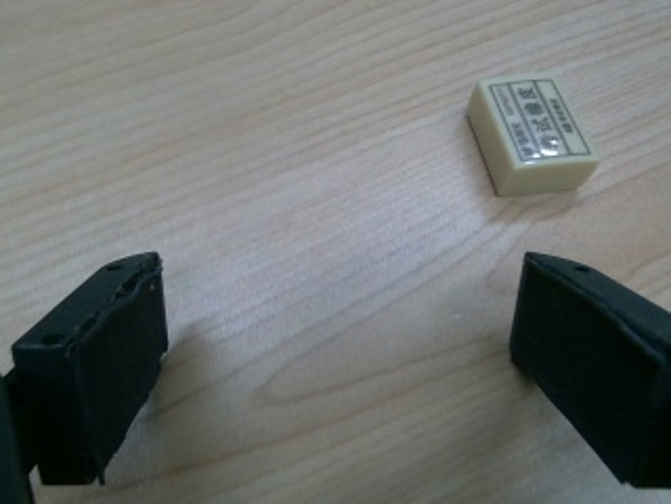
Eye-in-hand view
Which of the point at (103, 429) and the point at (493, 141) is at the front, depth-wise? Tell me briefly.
The nearer one is the point at (103, 429).
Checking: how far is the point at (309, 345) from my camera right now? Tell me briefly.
The point at (309, 345) sits about 105mm away.
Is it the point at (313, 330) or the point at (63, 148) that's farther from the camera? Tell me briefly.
The farther one is the point at (63, 148).
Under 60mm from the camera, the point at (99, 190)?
nope
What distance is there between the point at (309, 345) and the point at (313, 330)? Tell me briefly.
approx 4mm
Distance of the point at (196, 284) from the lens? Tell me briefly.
The camera is 111mm from the point at (196, 284).
